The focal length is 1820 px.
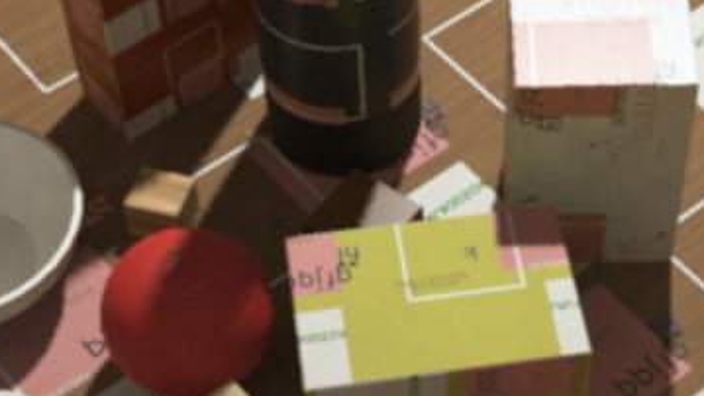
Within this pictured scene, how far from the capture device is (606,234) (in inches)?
32.47

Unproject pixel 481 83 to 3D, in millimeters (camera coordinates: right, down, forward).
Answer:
(65, -58, 915)

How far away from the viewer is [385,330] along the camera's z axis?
2.444 feet

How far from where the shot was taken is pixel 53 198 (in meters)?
0.85

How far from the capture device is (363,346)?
2.429 feet

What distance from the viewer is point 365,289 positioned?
0.76m

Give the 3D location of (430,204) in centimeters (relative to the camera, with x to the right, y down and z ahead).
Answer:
(3.7, 0.3, 86.8)

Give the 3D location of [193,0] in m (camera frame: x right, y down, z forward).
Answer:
(-0.075, -0.093, 0.866)

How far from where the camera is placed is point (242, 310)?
2.512 feet

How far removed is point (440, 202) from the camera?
868mm

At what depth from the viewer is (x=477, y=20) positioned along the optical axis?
94.2 cm

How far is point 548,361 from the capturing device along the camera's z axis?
735mm
